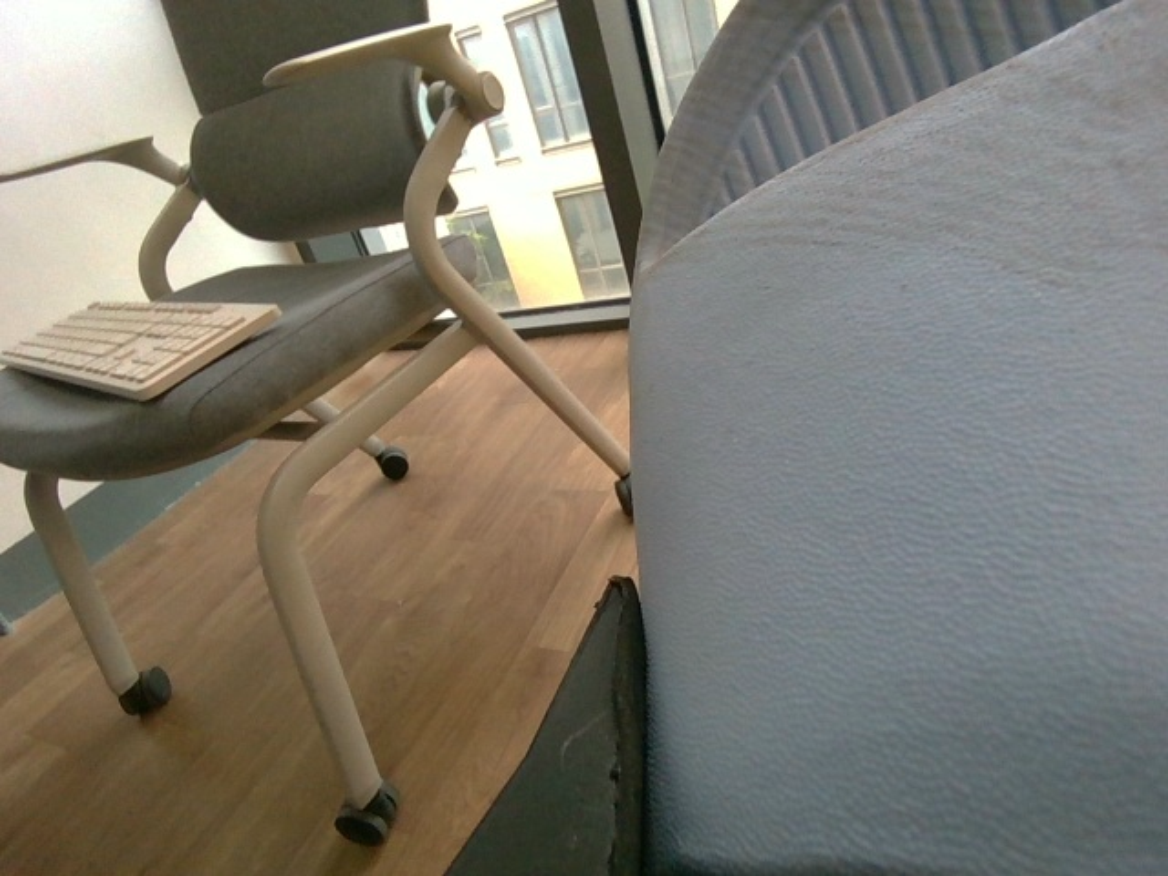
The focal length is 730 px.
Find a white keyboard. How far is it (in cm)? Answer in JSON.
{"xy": [123, 347], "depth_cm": 68.8}
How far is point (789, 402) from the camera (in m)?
0.07
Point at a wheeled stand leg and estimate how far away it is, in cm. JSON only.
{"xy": [143, 692], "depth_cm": 93.4}
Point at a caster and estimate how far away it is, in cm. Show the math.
Pixel: (362, 825)
Opposite edges: (343, 835), (396, 806)
Apparent span = √((396 − 343)² + (835 − 806)²) = 60 px
Physical span ≈ 5.5 cm
Depth = focal length × physical span ÷ apparent span = 730 × 5.5 ÷ 60 = 66.9 cm
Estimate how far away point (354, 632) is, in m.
0.96
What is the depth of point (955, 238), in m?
0.07
